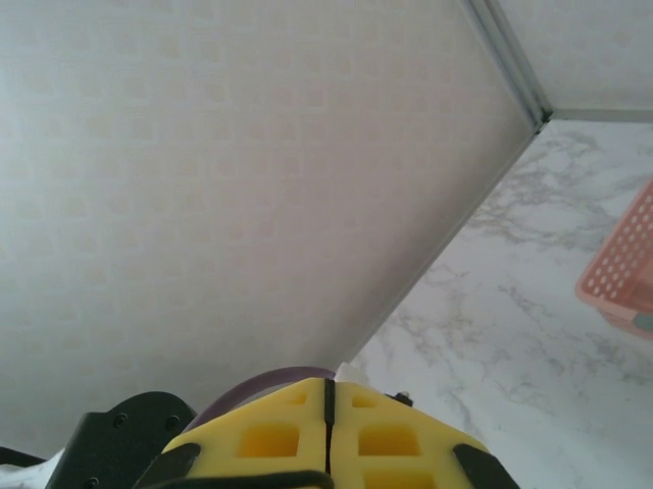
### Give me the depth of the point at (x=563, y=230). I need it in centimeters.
Around 58 centimeters.

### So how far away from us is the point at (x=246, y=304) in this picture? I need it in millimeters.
663 millimeters or so.

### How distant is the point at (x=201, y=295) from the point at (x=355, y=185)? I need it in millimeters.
approx 308 millimeters

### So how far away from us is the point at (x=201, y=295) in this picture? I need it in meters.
I'd say 0.63 meters.

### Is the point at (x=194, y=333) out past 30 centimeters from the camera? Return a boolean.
true

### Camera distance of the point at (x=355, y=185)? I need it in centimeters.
Roughly 68 centimeters from the viewpoint.

